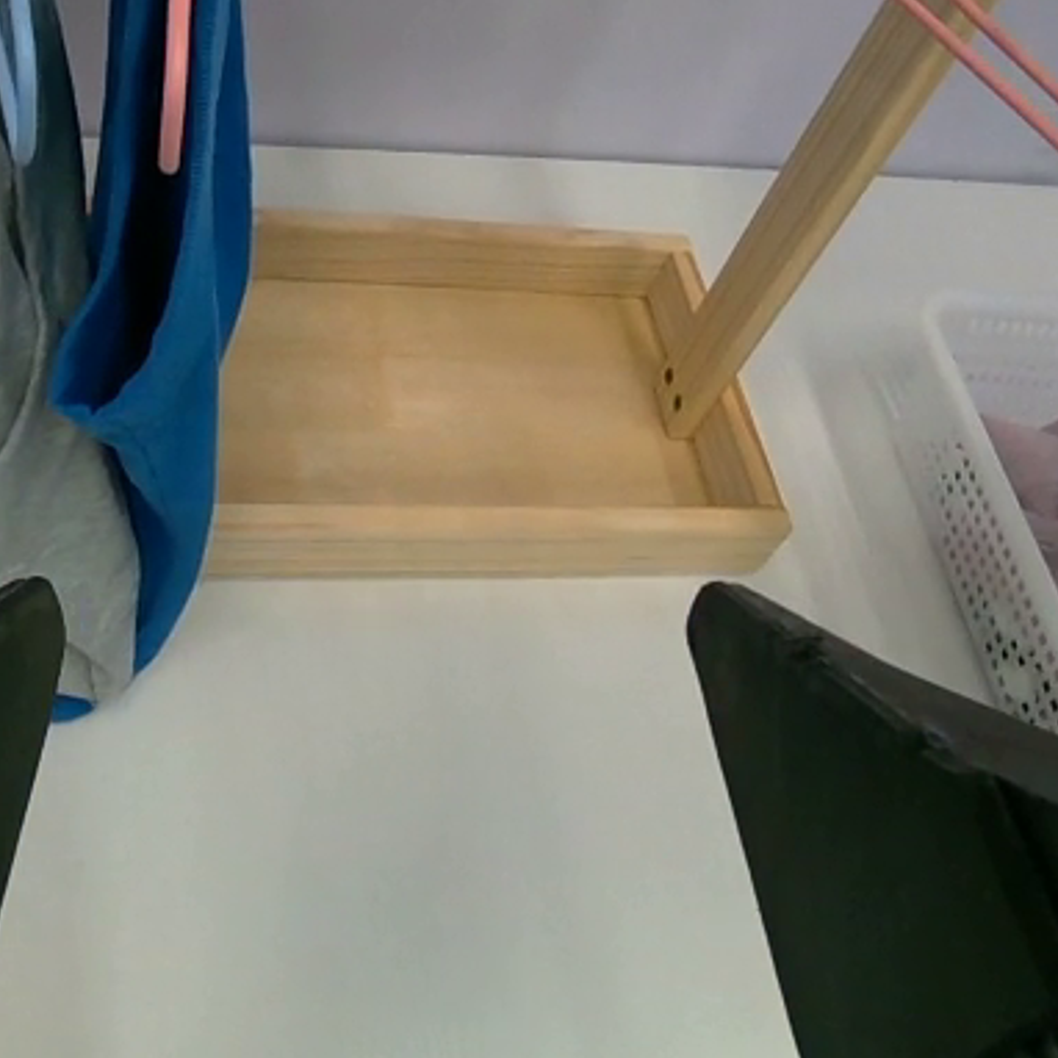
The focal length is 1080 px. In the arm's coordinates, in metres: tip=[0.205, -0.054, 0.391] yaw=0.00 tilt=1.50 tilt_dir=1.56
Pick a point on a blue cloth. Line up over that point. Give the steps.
Blue cloth: at (134, 375)
Spot straight below the gripper: (225, 1041)
Offset right in the picture ≈ -0.059 m
Offset up in the picture ≈ 0.158 m
Picture right, in the arm's axes = (cos(yaw), sin(yaw)) = (cos(0.00), sin(0.00)) = (1.000, 0.000)
Picture up, in the arm's axes = (-sin(yaw), cos(yaw)) = (0.000, 1.000)
Move = offset right * picture right + offset up * picture up = -0.059 * (1.000, 0.000) + 0.158 * (0.000, 1.000) = (-0.059, 0.158) m
Goal = tip + move = (0.205, -0.054) + (-0.059, 0.158) = (0.146, 0.104) m
Length of the move = sqrt((-0.059)^2 + 0.158^2) = 0.169 m
Lined up to begin with (within 0.02 m)? 0.169 >= 0.02, so no
